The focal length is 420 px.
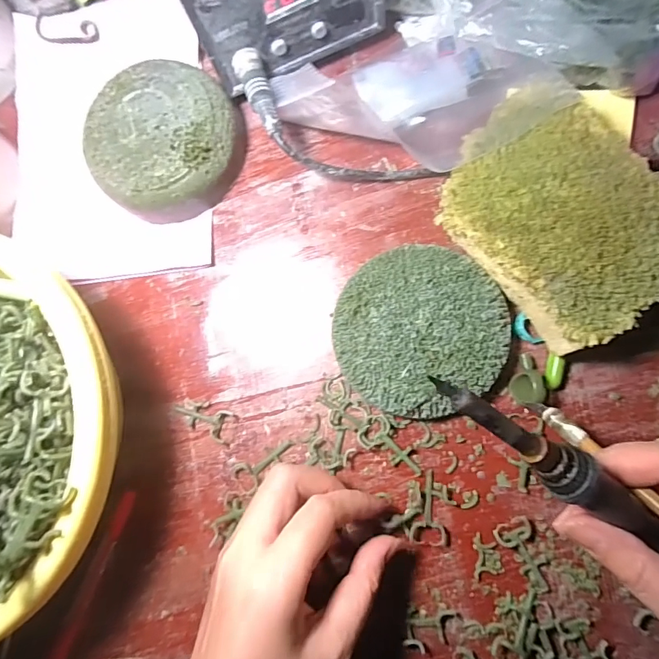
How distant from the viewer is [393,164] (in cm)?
28.6

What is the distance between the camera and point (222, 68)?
267 mm

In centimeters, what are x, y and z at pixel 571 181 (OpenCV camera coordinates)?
(13.0, -7.9, 22.4)

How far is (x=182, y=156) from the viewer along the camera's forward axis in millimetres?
269

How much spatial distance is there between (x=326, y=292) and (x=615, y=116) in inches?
8.60

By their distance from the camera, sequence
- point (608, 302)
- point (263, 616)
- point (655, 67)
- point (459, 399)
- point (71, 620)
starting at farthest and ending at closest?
point (71, 620), point (655, 67), point (608, 302), point (263, 616), point (459, 399)

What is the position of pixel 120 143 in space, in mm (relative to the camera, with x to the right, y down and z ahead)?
(-136, -122, 273)

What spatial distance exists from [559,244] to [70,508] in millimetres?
279

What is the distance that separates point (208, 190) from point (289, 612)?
24.9 centimetres

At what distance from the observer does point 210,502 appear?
0.926 ft

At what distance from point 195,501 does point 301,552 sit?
0.114m

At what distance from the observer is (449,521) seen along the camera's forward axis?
26.1cm

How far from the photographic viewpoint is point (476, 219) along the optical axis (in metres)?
0.235

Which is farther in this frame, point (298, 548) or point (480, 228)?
point (480, 228)

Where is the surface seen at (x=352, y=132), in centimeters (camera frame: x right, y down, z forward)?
(1.6, -13.7, 29.1)

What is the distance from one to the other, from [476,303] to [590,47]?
0.524 feet

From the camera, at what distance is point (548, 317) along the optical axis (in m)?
0.231

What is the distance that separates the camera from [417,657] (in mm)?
258

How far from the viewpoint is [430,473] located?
263mm

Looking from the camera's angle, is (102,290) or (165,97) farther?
(102,290)

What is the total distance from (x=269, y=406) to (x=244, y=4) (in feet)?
0.789

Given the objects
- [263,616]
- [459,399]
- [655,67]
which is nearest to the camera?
[459,399]

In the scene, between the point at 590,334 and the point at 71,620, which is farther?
the point at 71,620
